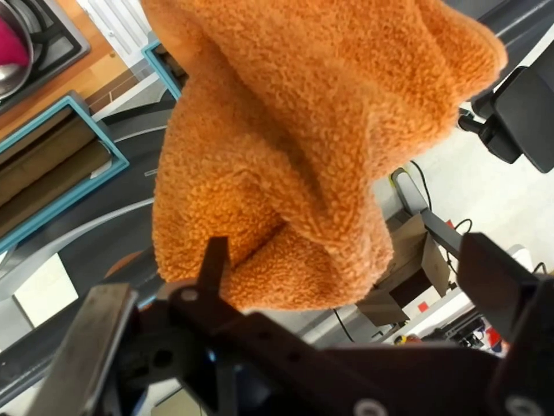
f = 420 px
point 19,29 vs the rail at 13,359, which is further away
point 19,29
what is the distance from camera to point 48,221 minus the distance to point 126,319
387 millimetres
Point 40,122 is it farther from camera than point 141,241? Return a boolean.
false
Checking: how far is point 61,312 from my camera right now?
200 millimetres
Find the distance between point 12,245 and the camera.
487 millimetres
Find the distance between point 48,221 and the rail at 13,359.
330 millimetres
